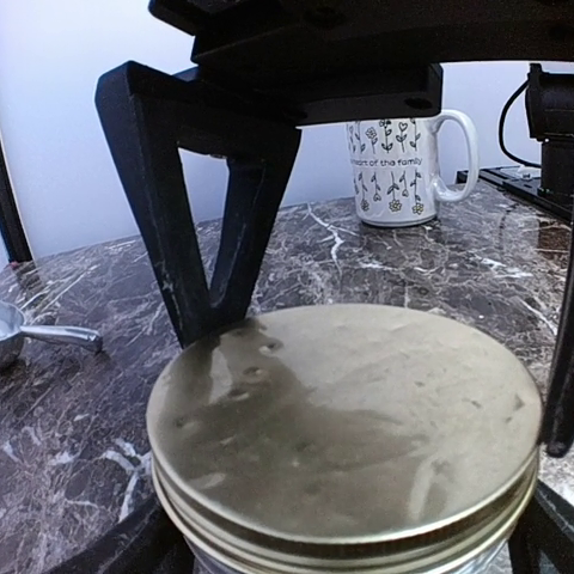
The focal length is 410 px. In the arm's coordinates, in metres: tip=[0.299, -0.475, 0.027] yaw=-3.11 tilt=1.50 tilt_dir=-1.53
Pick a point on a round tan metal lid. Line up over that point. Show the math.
Round tan metal lid: pixel (331, 423)
Going straight down, the gripper lands at: (352, 506)
Gap right in the picture ≈ -0.001 m
Gap up in the picture ≈ -0.005 m, after correcting for the viewing angle (in raw pixels, the point is above the landing spot)
Picture right, in the arm's axes = (cos(yaw), sin(yaw)) = (cos(-3.11), sin(-3.11)) = (-1.000, -0.032)
Picture up, in the arm's axes = (-sin(yaw), cos(yaw)) = (0.032, -1.000)
Move = gap right × picture right + gap up × picture up = -0.001 × (-1.000, -0.032) + (-0.005) × (0.032, -1.000) = (0.001, 0.005) m
Target = tip + move = (0.299, -0.475) + (0.001, 0.005) = (0.300, -0.470) m
Distance to move = √(0.001² + 0.005²) = 0.005 m
Lined up before the move (within 0.02 m)? 0.005 < 0.02, so yes
